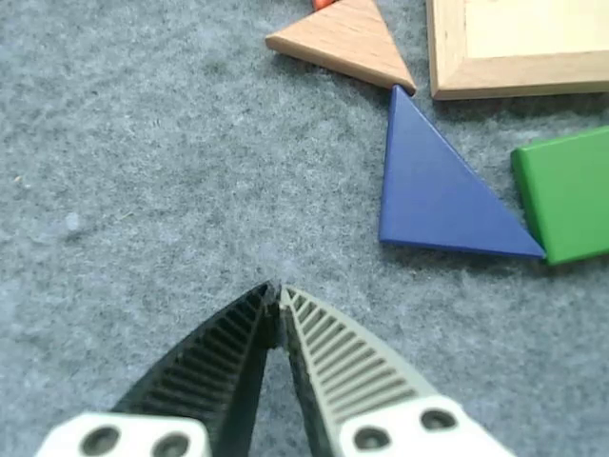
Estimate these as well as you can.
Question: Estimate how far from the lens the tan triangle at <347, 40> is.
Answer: Approximately 12.7 centimetres

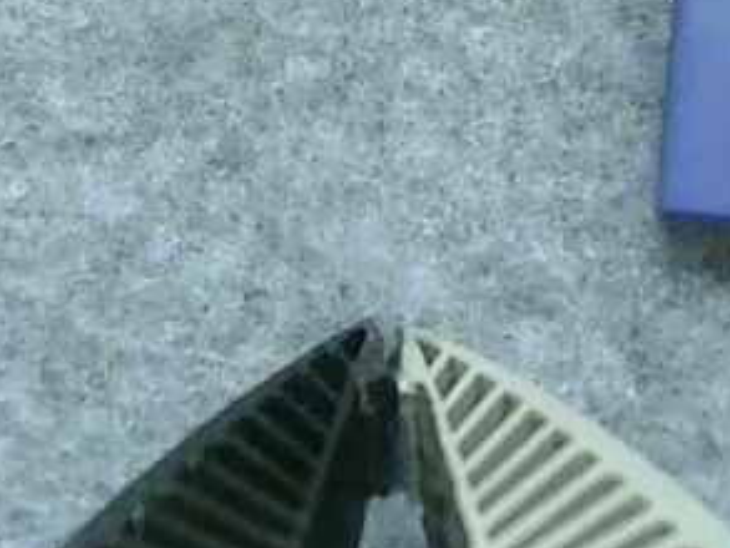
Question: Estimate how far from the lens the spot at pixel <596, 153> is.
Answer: Approximately 13.1 centimetres

